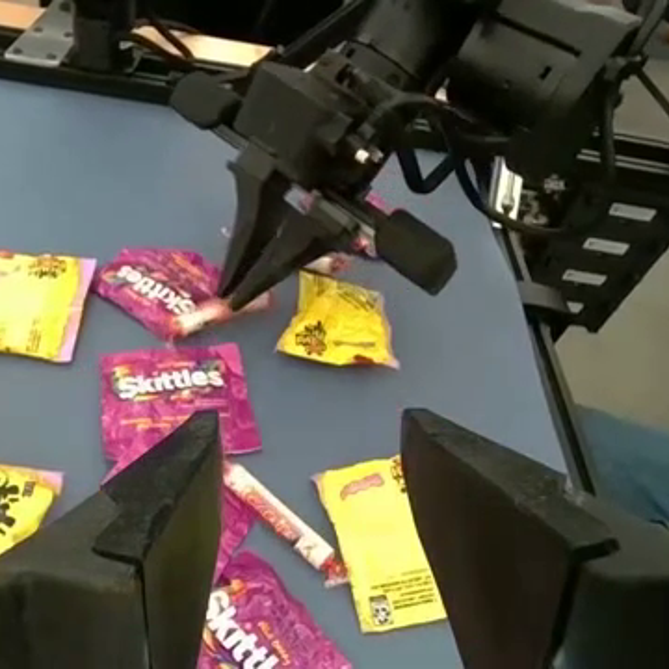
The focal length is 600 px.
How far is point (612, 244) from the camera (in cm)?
62.6
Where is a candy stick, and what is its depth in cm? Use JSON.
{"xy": [314, 549], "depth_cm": 28.1}
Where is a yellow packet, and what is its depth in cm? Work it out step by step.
Pixel: (361, 489)
Endpoints: (355, 464), (404, 626)
Span in the image = √((404 − 355)² + (626 − 464)²) = 169 px
Actual span ≈ 7.9 cm
Distance from the camera = focal length × actual span / span in the image = 600 × 7.9 / 169 = 28.0 cm
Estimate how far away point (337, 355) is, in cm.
35.7
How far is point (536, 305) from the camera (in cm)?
42.9
